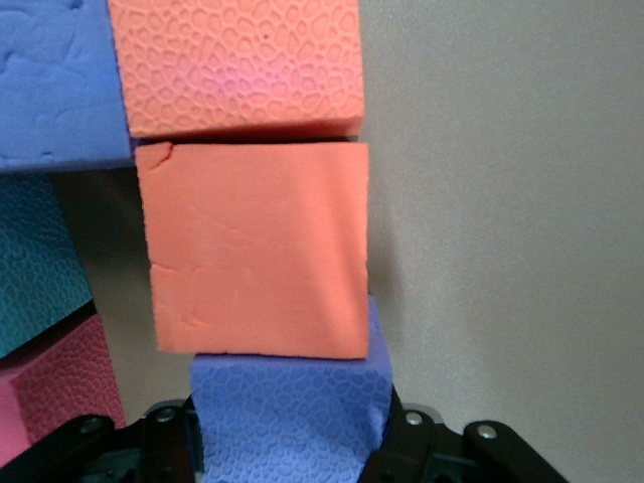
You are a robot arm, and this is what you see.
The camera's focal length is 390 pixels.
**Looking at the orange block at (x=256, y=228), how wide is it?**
For the orange block at (x=256, y=228), the width is 61 mm.

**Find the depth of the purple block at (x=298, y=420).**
The camera depth at the purple block at (x=298, y=420) is 115 mm.

